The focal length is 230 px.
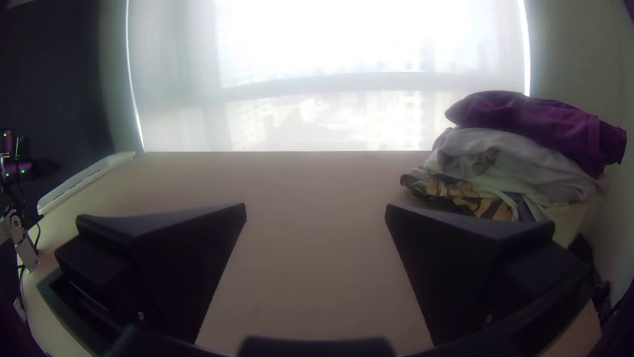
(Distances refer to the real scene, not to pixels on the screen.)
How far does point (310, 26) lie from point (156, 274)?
2.661ft

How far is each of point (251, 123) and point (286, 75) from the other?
238 millimetres

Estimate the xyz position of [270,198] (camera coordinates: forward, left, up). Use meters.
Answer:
(0.392, 0.084, -0.083)

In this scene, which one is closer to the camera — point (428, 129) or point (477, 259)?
point (477, 259)

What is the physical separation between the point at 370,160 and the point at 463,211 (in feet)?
0.863

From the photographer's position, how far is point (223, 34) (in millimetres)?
769

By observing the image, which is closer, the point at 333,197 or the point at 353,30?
the point at 333,197

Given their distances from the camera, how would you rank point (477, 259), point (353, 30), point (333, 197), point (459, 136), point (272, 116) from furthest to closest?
1. point (272, 116)
2. point (353, 30)
3. point (333, 197)
4. point (459, 136)
5. point (477, 259)

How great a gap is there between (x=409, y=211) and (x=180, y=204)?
17.38 inches

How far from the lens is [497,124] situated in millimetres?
235

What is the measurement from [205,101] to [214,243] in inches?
37.98

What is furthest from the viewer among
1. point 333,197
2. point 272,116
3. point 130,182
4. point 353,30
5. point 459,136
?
point 272,116

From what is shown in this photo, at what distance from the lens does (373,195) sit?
14.60 inches

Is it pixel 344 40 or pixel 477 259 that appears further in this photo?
pixel 344 40

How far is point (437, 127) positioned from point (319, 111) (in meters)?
0.428

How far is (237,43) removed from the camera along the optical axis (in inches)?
30.45

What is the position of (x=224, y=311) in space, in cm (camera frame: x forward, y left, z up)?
(17.7, 9.6, -16.6)

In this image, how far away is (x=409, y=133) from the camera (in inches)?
29.55

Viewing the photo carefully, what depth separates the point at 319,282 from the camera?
0.216 m

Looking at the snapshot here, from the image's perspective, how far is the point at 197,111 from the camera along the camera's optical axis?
35.95 inches

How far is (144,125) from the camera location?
1031 millimetres

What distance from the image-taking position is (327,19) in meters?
0.683

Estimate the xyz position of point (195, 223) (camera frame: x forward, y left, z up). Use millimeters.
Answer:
(64, 40, -24)
